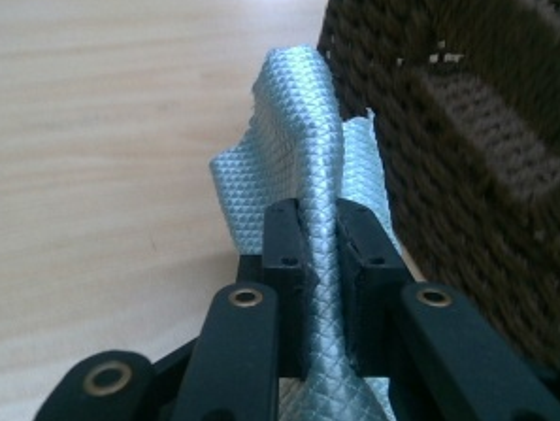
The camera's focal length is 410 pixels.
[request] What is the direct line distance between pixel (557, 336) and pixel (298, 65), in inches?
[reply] I get 5.3 inches.
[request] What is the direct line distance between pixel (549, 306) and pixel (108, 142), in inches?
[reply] I get 8.9 inches.
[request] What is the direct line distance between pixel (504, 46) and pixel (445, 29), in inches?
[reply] I get 1.1 inches.
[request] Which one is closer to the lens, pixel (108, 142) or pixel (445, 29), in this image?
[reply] The nearer one is pixel (445, 29).
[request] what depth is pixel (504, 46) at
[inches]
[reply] It's roughly 5.6 inches from the lens.
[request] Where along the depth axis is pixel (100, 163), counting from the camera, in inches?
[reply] Maybe 8.8 inches.
